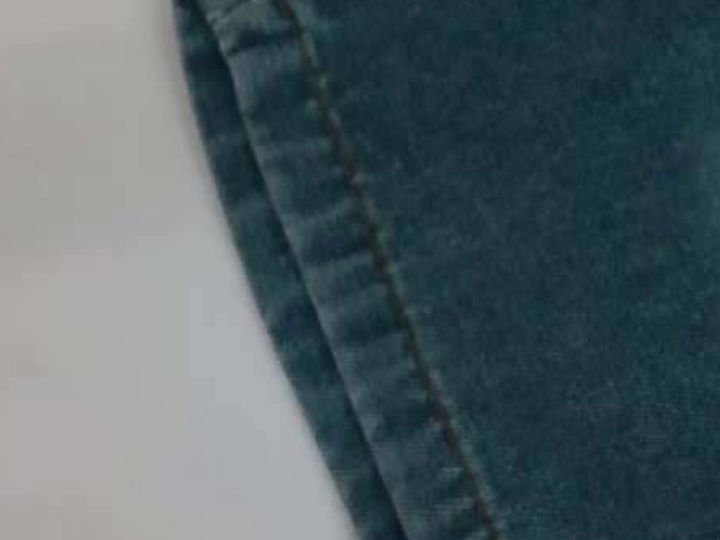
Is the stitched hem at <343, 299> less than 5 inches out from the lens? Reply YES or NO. NO
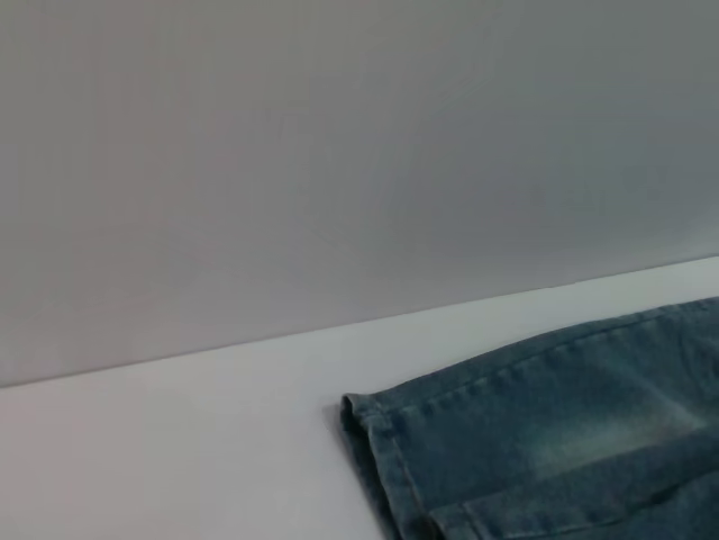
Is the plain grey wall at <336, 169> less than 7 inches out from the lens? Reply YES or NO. NO
